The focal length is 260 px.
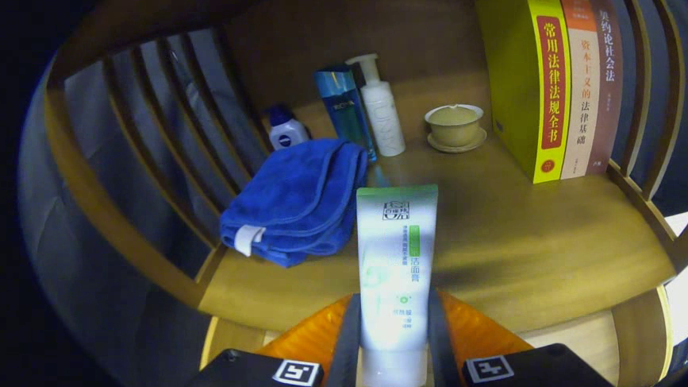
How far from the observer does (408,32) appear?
29.8 cm

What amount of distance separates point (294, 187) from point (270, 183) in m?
0.04

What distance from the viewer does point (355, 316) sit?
11.3 cm

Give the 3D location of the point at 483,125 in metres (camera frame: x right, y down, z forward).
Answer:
(0.225, -0.132, 0.369)

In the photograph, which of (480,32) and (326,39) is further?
(326,39)

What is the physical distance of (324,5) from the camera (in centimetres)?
29.1

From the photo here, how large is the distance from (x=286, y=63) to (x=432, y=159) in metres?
0.30

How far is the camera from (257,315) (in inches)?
9.58

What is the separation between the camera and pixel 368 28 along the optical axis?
308 millimetres

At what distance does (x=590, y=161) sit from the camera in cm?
20.4

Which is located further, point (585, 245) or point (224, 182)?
point (224, 182)

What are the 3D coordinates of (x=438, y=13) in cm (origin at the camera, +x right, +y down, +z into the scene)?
(11.5, -29.5, 26.4)

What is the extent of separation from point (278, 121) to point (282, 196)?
0.624 ft

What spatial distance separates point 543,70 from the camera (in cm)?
15.7

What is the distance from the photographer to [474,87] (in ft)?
1.08

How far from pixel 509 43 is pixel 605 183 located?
0.23 metres

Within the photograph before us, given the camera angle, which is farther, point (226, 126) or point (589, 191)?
point (226, 126)

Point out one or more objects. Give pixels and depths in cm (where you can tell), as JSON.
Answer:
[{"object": "wooden countertop", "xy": [514, 247], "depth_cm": 20.0}, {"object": "white pump bottle", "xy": [381, 106], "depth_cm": 35.4}, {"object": "folded blue towel", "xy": [296, 200], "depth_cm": 28.4}, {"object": "saucer", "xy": [451, 149], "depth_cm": 34.9}, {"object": "green top band", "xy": [396, 192]}, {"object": "blue box", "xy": [345, 108], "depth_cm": 34.8}]
